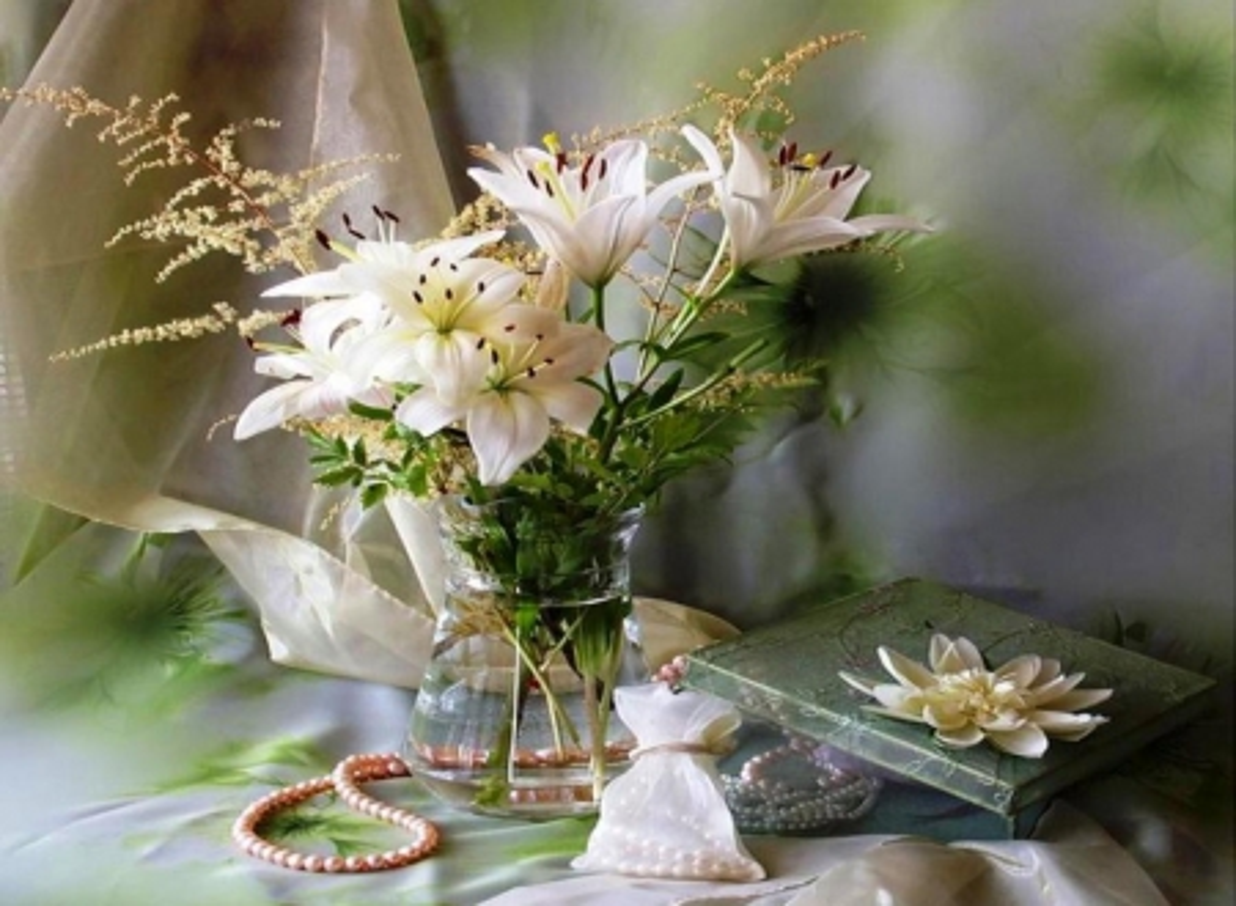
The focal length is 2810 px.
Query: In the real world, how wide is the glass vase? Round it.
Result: 0.1 meters
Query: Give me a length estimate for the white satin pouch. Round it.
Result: 0.1 meters
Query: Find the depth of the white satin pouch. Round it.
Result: 1.5 meters
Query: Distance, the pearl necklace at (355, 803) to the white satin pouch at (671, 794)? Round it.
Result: 0.2 meters
